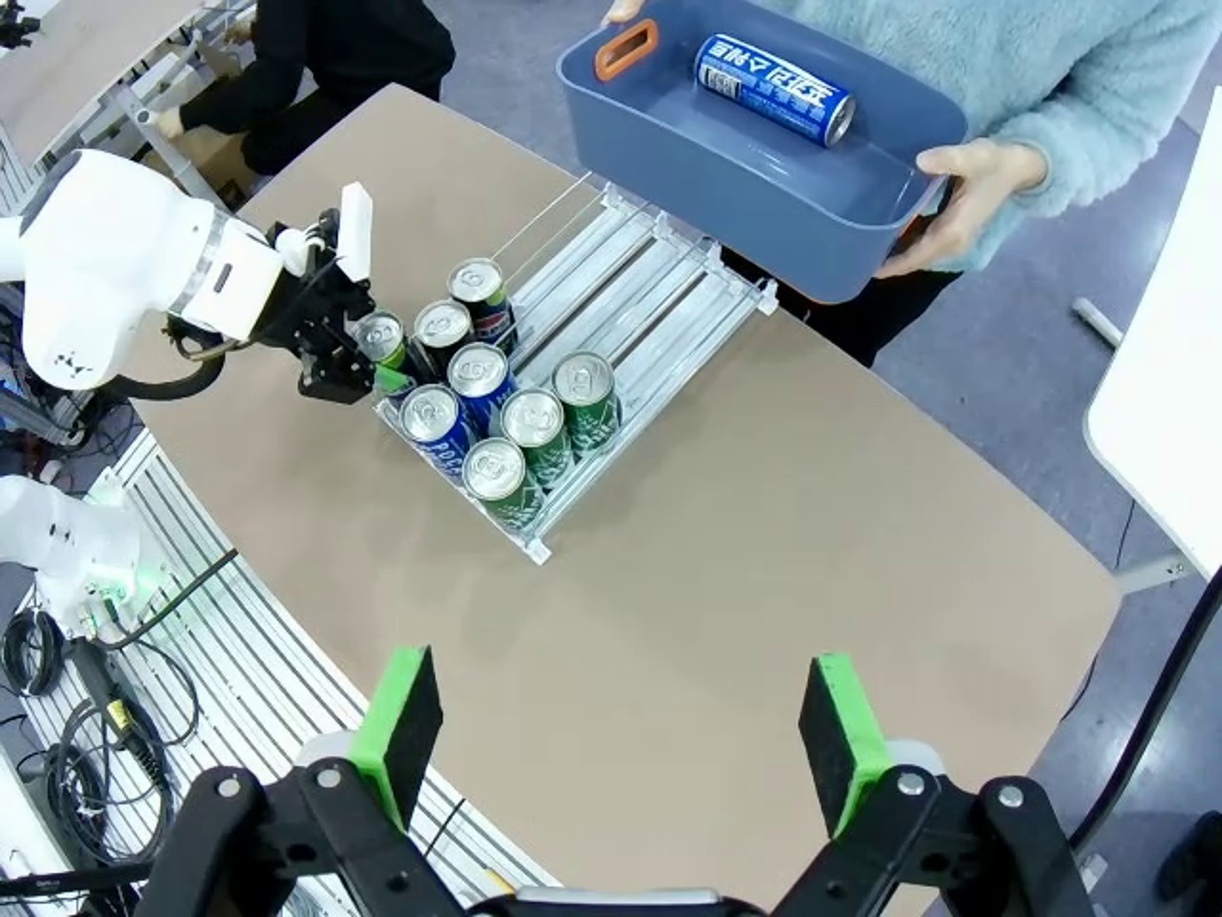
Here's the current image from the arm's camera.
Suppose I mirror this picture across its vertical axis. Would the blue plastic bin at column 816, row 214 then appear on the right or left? left
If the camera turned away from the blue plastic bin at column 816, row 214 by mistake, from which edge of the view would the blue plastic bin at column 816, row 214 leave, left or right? right
